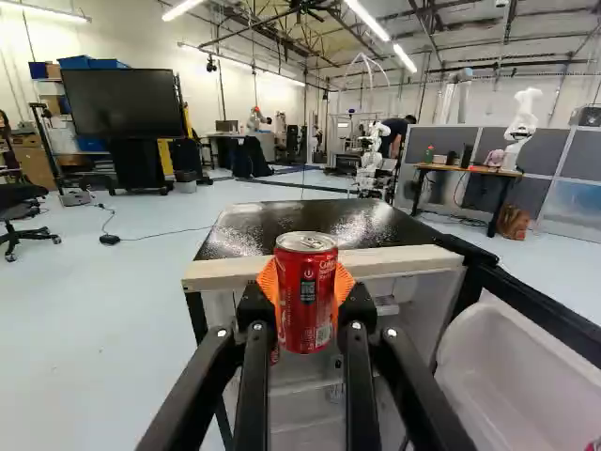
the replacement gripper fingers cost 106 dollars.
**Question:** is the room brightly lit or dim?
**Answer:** it's brightly lit, with long tube lights up on the ceiling.

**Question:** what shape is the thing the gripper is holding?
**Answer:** a cylinder

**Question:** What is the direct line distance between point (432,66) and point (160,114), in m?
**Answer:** 7.96 m

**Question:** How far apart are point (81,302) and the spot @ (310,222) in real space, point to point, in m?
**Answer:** 1.71 m

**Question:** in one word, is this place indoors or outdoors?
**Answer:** indoors

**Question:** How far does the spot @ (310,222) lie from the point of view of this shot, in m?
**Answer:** 0.53 m

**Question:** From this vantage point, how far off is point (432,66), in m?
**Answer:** 6.97 m

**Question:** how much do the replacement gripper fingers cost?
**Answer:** they cost 106 dollars.

